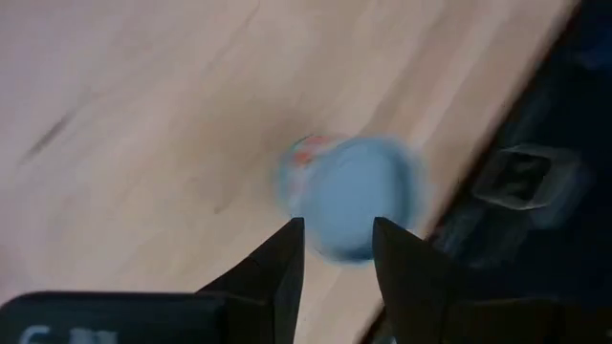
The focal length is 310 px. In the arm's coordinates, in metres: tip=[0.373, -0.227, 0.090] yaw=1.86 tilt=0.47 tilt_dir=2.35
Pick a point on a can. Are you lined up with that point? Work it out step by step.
Can: at (349, 177)
Spot straight below the gripper: (265, 188)
Gap right in the image: about 0.027 m
Gap up in the image: about 0.012 m
Image right, in the arm's axes = (cos(yaw), sin(yaw)) = (cos(1.86), sin(1.86)) = (-0.285, 0.958)
Image up, in the arm's axes = (-sin(yaw), cos(yaw)) = (-0.958, -0.285)
Move = gap right * image right + gap up * image up = 0.027 * (-0.285, 0.958) + 0.012 * (-0.958, -0.285) = (-0.019, 0.022) m
Target = tip + move = (0.373, -0.227) + (-0.019, 0.022) = (0.354, -0.205) m
Length of the move = sqrt((-0.019)^2 + 0.022^2) = 0.029 m
Lined up (within 0.02 m)? 0.029 >= 0.02, so no
